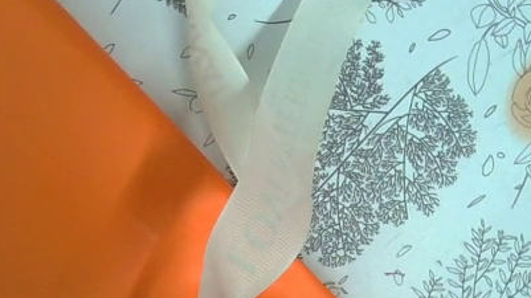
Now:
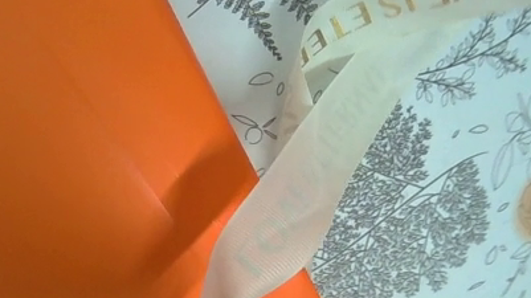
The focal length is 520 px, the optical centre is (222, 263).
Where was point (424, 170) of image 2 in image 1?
[384, 94]
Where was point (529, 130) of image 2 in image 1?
[504, 19]
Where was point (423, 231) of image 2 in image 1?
[398, 156]
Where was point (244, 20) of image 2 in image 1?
[161, 0]
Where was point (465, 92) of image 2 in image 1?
[413, 0]
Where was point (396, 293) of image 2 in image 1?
[383, 224]
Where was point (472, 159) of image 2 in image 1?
[438, 69]
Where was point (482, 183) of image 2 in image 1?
[457, 91]
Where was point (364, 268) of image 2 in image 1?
[341, 205]
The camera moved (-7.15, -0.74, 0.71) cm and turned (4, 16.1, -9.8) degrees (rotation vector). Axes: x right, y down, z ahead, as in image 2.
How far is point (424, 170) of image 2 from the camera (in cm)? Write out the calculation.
Match in image 1: (384, 94)
Lens distortion: small
Without the rotation = (384, 94) rotated by (-4, -16.1, 9.8) degrees = (253, 157)
Disparity in x = 253 - 424 = -171 px
Pixels from centre = 253 - 222 = 31 px
Depth = (focal length * move right - pixels from centre * move ahead) / disparity = (520 * (-7.15) - 31 * 0.71) / (-171) = (-3718 - 22.01) / (-171) = -3740.01 / (-171) = 21.9 cm
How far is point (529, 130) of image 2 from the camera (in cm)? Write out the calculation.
Match in image 1: (504, 19)
Lens distortion: small
Without the rotation = (504, 19) rotated by (-4, -16.1, 9.8) degrees = (360, 118)
Disparity in x = 360 - 529 = -169 px
Pixels from centre = 360 - 222 = 138 px
Depth = (focal length * move right - pixels from centre * move ahead) / disparity = (520 * (-7.15) - 138 * 0.71) / (-169) = (-3718 - 97.98) / (-169) = -3815.98 / (-169) = 22.6 cm
